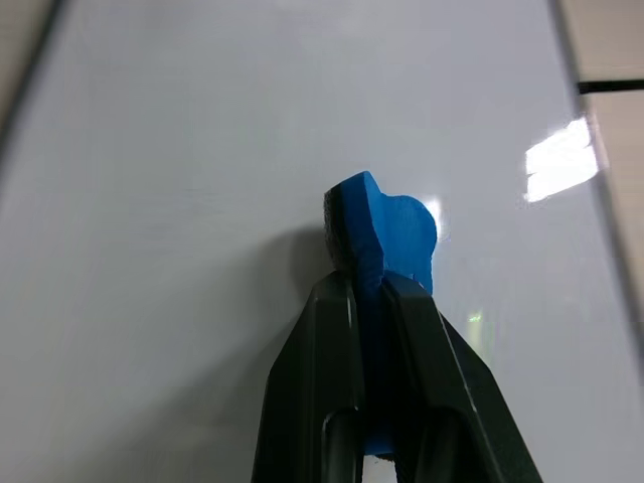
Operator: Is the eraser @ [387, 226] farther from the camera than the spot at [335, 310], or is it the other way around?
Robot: the eraser @ [387, 226]
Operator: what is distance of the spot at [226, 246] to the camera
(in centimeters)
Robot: 10.9 centimeters
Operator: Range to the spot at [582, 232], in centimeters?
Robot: 12.5 centimeters
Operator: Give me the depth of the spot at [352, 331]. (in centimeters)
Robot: 6.7 centimeters
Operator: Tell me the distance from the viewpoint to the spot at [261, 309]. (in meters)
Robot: 0.103 meters
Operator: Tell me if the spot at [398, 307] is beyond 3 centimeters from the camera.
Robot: yes
